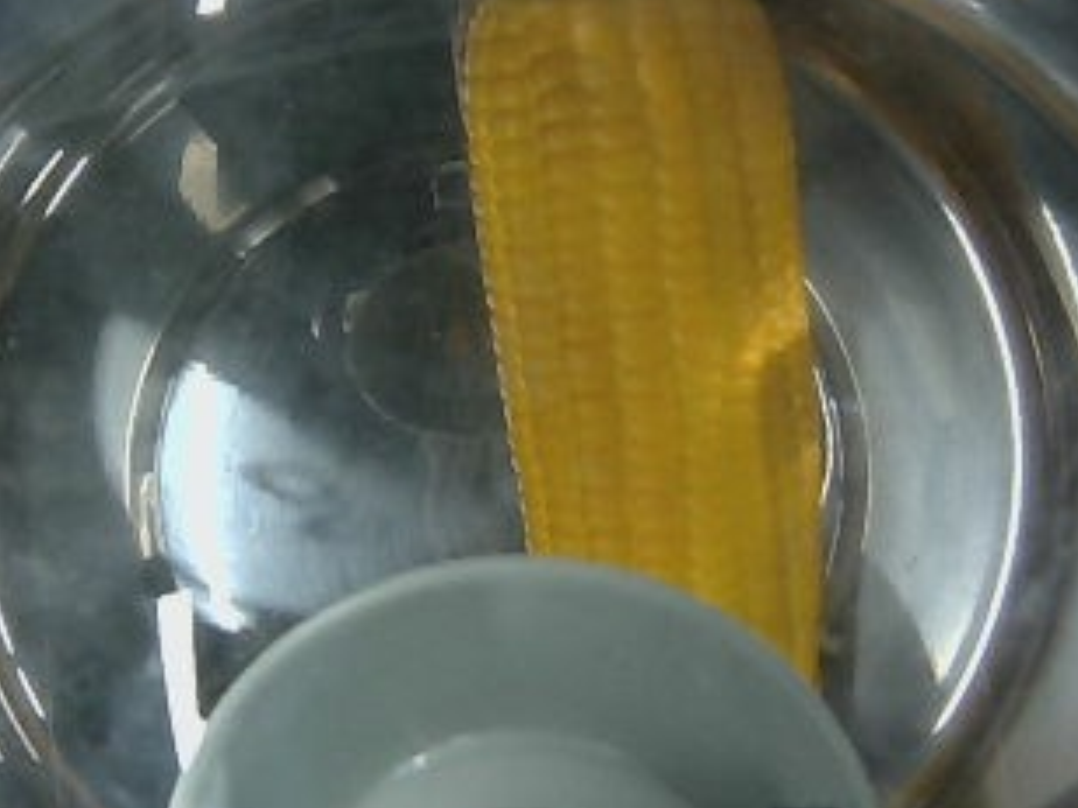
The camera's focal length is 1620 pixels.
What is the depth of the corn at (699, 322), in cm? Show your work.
Real size: about 4.9 cm
Endpoints: (493, 344), (813, 310)
Size in the image = sqrt((813 - 493)^2 + (344 - 310)^2) = 322 px
Depth = focal length * real size / size in the image = 1620 * 4.9 / 322 = 24.7 cm
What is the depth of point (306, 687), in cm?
16.1
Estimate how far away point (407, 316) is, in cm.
29.3
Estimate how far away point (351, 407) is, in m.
0.296
